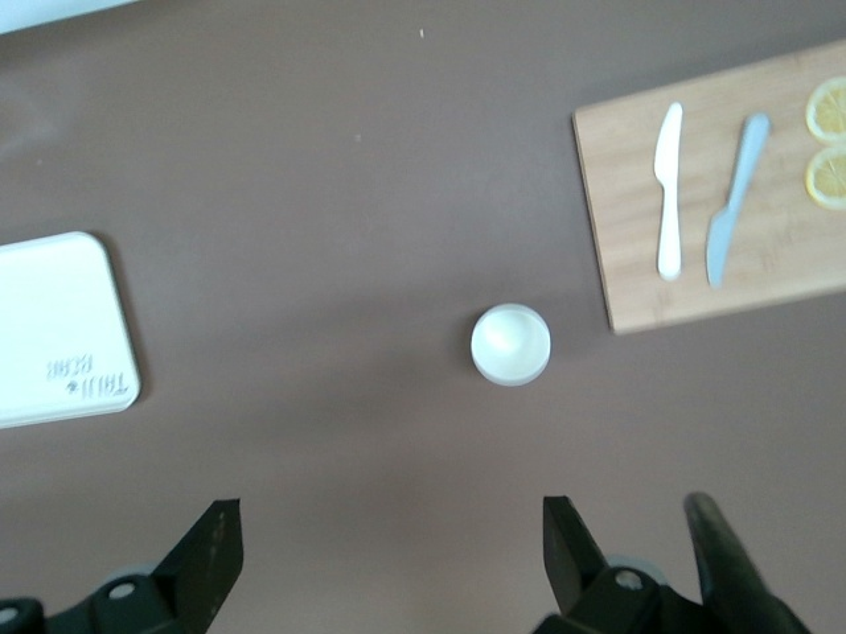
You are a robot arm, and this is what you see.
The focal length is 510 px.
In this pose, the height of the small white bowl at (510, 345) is 7cm.
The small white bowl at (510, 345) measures 8cm across.
